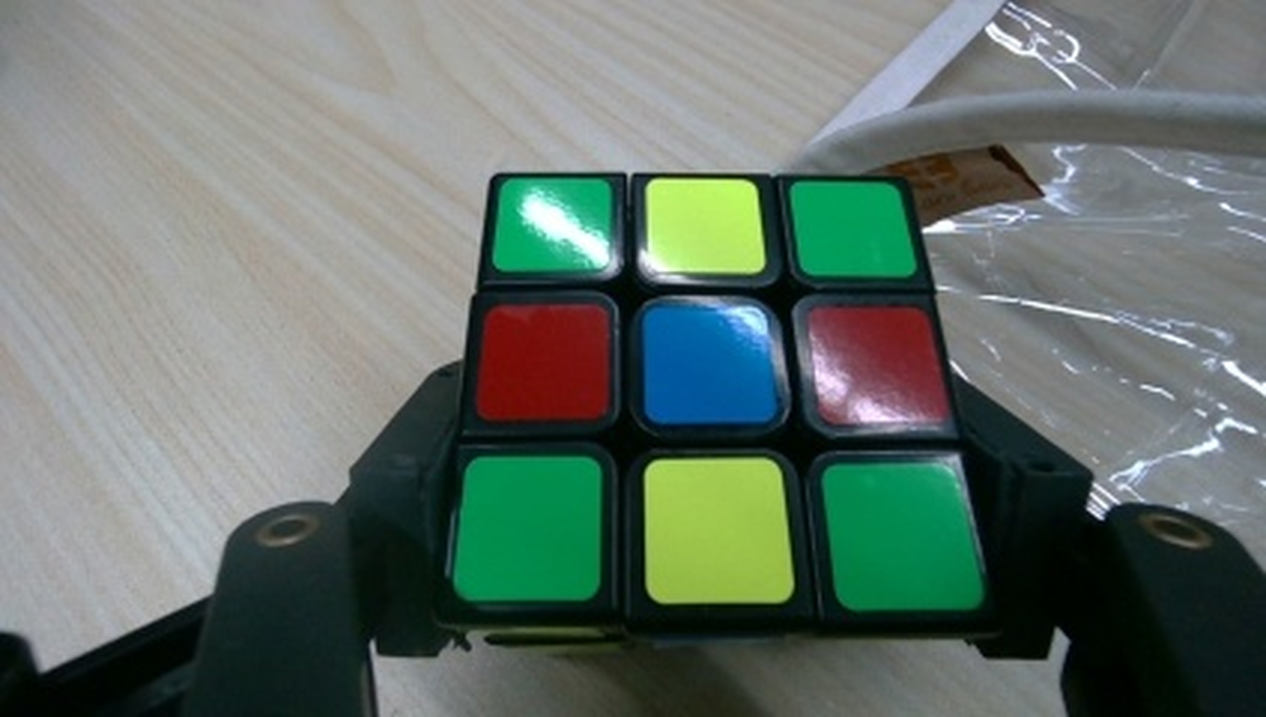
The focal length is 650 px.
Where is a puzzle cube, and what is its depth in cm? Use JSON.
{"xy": [715, 392], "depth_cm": 6.3}
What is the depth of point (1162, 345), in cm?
13.5
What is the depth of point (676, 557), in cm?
5.7
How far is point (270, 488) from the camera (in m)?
0.13
